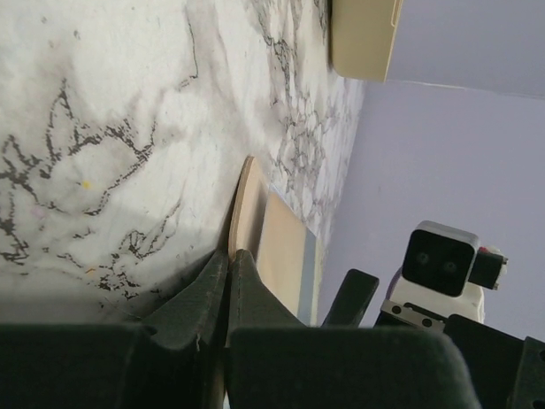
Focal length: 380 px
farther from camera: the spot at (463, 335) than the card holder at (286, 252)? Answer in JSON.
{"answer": true}
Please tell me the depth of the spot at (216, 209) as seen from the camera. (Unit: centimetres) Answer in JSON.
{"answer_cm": 13.7}
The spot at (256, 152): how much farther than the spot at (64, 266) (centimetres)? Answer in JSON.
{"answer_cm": 10.2}
